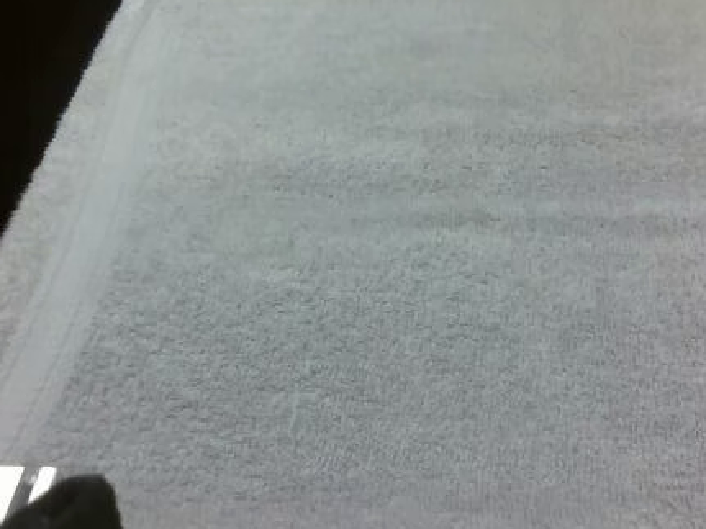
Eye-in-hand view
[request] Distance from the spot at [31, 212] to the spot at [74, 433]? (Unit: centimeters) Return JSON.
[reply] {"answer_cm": 14.8}
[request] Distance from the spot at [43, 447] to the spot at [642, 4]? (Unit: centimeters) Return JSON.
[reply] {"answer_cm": 41.4}
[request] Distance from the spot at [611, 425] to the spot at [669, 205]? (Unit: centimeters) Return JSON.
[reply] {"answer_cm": 13.3}
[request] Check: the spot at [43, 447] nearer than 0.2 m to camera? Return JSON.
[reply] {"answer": false}
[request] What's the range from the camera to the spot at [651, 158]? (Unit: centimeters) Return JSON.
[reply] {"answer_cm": 47.7}
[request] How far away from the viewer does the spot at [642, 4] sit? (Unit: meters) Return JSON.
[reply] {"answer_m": 0.585}
